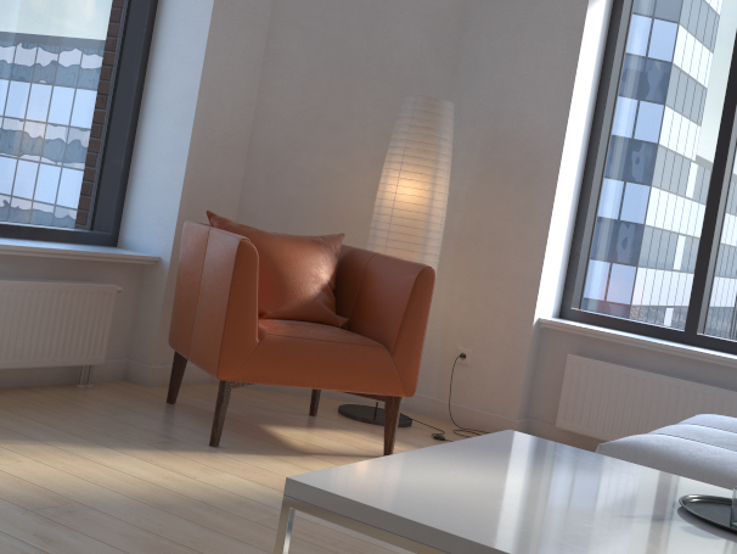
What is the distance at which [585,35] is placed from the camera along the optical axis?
525cm

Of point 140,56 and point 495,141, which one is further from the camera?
point 495,141

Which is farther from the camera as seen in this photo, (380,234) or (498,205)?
(498,205)

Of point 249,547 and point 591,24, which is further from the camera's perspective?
point 591,24

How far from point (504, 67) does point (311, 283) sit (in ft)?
5.57

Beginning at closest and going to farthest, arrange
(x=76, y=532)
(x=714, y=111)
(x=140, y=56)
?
(x=76, y=532)
(x=140, y=56)
(x=714, y=111)

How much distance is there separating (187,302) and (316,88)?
1500 mm

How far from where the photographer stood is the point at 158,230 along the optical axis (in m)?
5.00

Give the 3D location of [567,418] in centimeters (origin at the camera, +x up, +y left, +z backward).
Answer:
(-67, -94, -525)

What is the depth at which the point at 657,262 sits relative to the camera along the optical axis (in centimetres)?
549

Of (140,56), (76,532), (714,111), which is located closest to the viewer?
(76,532)

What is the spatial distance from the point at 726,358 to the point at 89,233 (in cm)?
294

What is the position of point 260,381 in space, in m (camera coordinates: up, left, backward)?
(-0.39, 0.41, -4.09)

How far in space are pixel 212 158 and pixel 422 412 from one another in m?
1.68

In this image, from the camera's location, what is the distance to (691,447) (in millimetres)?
3299

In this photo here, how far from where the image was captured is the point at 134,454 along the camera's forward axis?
3.74 m

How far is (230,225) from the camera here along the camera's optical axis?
14.8ft

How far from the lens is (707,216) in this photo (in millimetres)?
5250

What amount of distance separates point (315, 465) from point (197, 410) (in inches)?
31.7

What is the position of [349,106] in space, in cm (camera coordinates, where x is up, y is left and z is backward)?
(86, 10, -543)

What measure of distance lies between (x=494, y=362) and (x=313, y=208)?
1.18 metres

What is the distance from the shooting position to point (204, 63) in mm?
4919

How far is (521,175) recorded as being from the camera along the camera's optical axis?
5.35 metres
